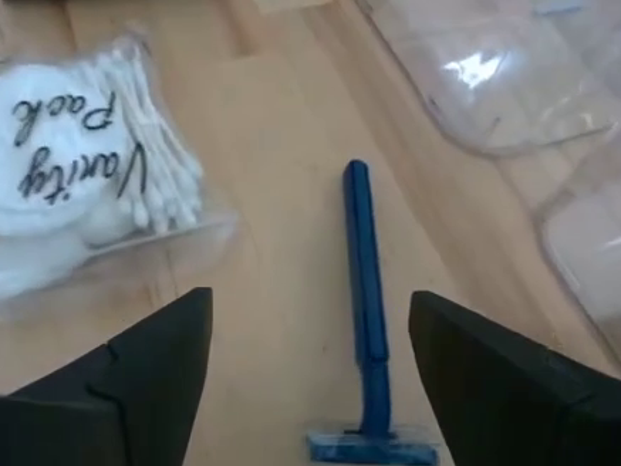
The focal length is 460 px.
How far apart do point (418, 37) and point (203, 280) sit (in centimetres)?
17.6

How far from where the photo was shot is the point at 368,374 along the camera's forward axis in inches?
5.95

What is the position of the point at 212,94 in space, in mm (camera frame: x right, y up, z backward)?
(-45, 63, -206)

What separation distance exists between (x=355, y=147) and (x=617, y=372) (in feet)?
0.440

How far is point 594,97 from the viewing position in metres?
0.250

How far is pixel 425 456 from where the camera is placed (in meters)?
0.146

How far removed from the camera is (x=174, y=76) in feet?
0.678

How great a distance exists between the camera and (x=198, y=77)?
20.9cm

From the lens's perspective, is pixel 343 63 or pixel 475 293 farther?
pixel 343 63

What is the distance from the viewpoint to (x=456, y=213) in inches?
7.90

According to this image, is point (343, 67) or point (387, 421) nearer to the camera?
point (387, 421)

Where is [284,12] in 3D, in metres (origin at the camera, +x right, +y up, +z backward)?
(-0.014, 0.116, -0.239)

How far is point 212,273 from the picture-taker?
168 millimetres

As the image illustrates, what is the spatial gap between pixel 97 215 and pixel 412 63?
0.172 m

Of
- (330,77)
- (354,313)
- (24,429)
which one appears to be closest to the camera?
(24,429)

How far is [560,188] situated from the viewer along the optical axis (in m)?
0.217

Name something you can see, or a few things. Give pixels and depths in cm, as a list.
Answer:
- thin blue razor [365, 310]: 16.2 cm

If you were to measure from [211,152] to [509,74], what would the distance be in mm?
164
